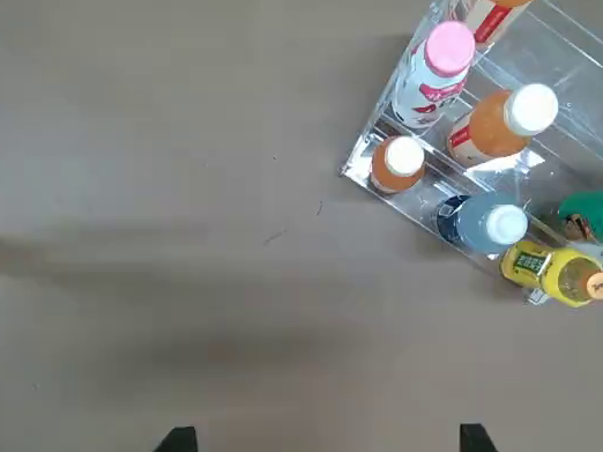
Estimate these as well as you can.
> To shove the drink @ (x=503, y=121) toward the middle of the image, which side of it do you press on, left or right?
right
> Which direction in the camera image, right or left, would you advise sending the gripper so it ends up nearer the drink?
right
